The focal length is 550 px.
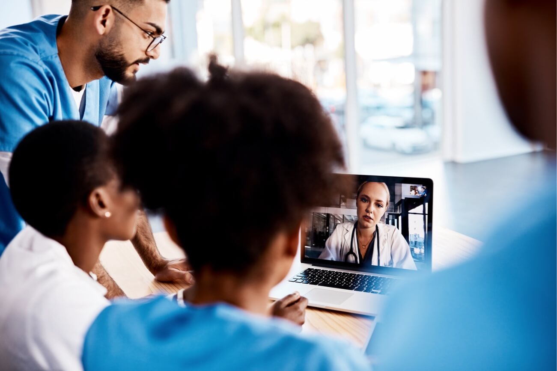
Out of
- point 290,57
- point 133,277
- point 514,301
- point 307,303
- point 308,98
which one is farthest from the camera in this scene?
point 290,57

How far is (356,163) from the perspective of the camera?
549 centimetres

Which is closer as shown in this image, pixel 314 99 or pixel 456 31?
pixel 314 99

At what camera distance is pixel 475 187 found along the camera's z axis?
479cm

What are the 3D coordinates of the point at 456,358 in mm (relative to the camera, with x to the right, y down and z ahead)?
(173, 168, 530)

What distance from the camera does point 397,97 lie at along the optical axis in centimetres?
573

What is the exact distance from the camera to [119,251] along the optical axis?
66.6 inches

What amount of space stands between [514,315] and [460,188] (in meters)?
4.49

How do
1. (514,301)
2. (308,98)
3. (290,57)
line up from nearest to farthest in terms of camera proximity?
(514,301) < (308,98) < (290,57)

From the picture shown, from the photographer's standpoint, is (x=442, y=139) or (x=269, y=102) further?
(x=442, y=139)

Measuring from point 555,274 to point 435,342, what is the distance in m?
0.13

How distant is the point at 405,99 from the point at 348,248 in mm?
4721

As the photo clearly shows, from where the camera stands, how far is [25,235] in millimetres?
941

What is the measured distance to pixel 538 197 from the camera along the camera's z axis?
1.67ft

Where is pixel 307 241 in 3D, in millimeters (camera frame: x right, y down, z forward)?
(75, 146, 1411)

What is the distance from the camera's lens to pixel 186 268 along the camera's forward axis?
1.45 meters

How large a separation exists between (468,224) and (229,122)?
11.6 ft

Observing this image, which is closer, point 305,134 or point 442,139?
point 305,134

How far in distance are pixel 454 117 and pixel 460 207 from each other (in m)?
2.01

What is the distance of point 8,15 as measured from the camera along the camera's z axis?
351 centimetres

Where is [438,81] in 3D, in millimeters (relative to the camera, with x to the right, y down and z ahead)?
(1721, -1121, 5875)

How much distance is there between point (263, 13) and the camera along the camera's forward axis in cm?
498

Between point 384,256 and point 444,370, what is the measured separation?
761mm
